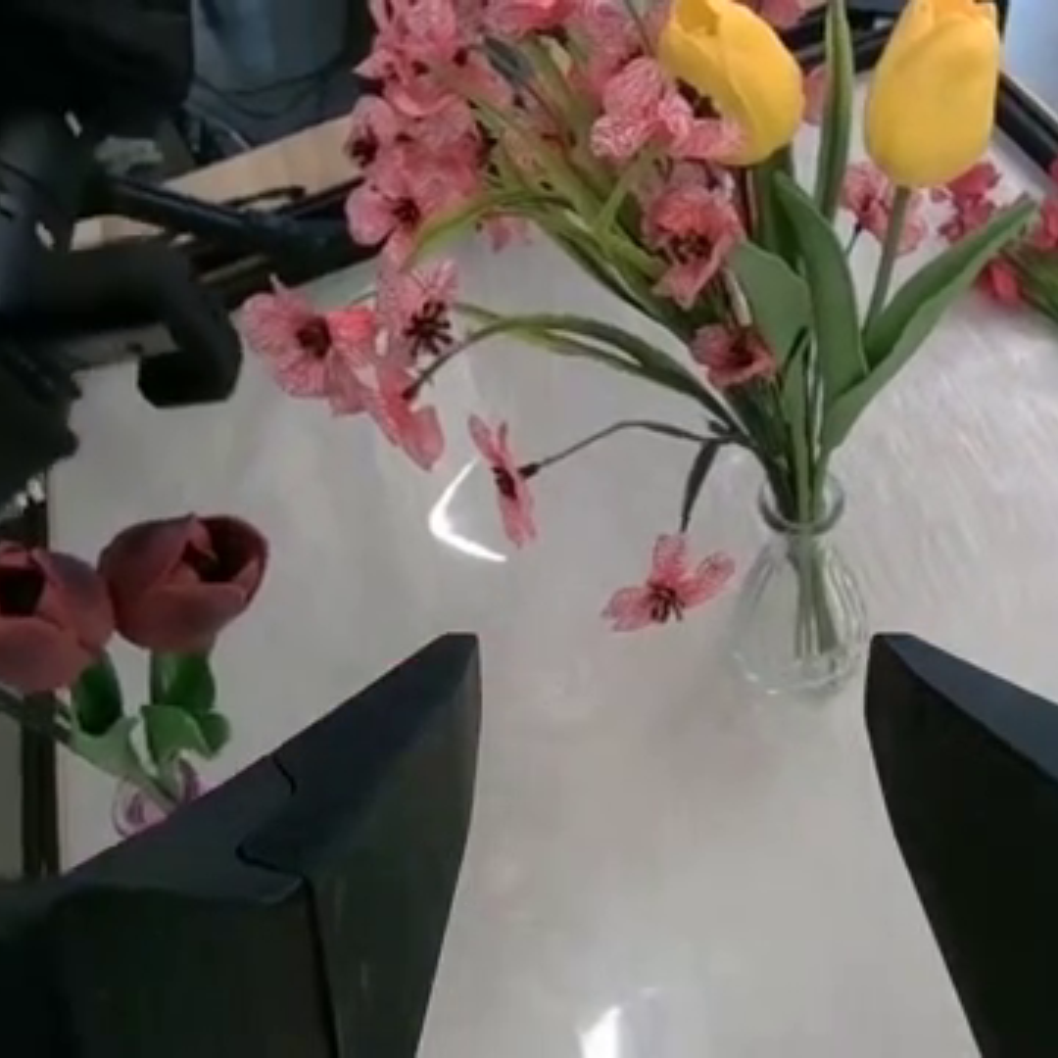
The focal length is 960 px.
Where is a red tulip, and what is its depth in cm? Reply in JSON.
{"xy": [183, 562], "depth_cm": 23.0}
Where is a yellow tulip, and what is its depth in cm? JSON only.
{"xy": [936, 77], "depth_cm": 23.7}
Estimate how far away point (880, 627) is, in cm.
51.2
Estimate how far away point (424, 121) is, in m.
0.268
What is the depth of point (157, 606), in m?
0.230
